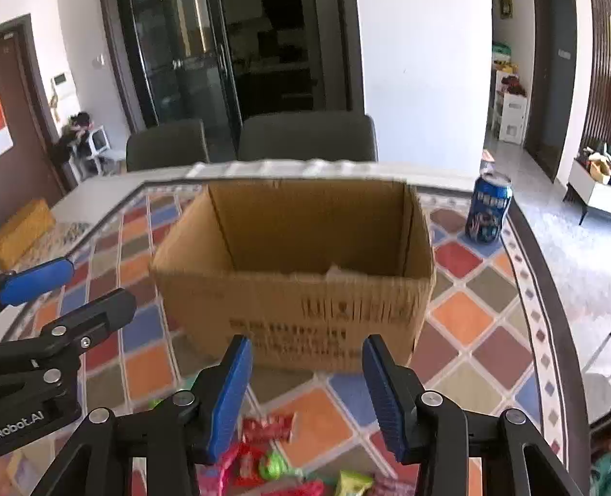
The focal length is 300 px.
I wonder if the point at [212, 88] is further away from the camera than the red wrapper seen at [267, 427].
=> yep
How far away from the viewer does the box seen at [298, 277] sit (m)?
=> 0.199 meters
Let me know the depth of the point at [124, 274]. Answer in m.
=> 0.463 meters
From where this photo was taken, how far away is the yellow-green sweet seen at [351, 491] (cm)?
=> 18.6 centimeters
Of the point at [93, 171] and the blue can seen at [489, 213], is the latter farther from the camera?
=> nope
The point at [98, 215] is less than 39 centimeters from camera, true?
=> nope
